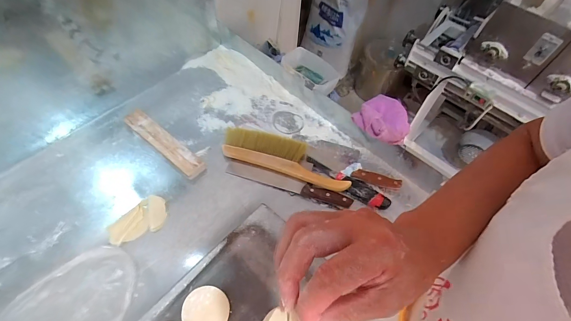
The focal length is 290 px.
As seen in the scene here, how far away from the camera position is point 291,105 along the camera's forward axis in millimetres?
911

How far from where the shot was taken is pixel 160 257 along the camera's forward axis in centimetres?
63.8

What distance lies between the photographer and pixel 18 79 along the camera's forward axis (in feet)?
2.735

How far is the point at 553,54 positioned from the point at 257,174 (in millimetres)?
1173

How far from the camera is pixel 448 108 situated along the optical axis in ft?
6.759

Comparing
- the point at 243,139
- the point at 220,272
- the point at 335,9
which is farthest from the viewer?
the point at 335,9

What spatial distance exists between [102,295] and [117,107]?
20.07 inches

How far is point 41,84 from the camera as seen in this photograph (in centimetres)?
87.6

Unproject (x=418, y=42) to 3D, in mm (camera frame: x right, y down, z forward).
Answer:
(645, -574, 1416)

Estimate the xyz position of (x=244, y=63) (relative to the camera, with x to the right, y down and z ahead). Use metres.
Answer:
(-0.138, -0.327, 0.982)

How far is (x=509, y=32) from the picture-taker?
114.0 centimetres

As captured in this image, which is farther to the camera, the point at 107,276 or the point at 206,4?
the point at 206,4

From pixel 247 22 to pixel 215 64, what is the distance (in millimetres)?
340

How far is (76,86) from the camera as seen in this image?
2.533ft

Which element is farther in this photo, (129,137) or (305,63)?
(305,63)

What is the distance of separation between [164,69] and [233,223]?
52.2 cm

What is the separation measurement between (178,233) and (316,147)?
0.416m

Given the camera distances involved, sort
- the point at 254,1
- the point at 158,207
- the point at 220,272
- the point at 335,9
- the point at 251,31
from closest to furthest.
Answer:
the point at 220,272 → the point at 158,207 → the point at 254,1 → the point at 251,31 → the point at 335,9

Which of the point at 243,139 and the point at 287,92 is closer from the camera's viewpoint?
the point at 243,139

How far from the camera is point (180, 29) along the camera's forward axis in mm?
954

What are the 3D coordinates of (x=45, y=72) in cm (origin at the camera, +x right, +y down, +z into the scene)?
(-73.0, -26.8, 88.5)

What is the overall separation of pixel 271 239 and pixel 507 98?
1.219 meters

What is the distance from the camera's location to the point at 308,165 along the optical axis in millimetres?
762
